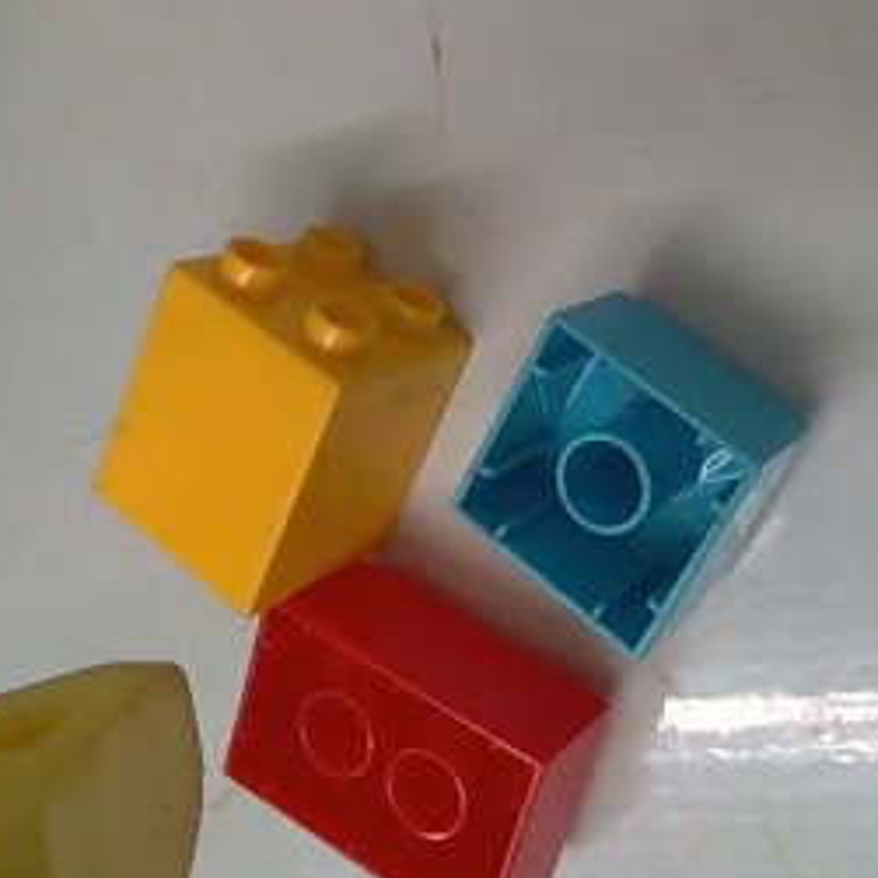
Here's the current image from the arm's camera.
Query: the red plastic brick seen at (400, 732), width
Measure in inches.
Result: I'd say 2.0 inches.
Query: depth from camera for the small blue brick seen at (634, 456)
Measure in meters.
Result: Looks like 0.167 meters.
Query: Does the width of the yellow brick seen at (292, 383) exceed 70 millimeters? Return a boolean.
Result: false
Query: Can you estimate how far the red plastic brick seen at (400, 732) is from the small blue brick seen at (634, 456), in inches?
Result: About 2.2 inches.
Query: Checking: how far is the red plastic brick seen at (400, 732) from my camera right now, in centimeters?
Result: I'd estimate 18.8 centimeters.
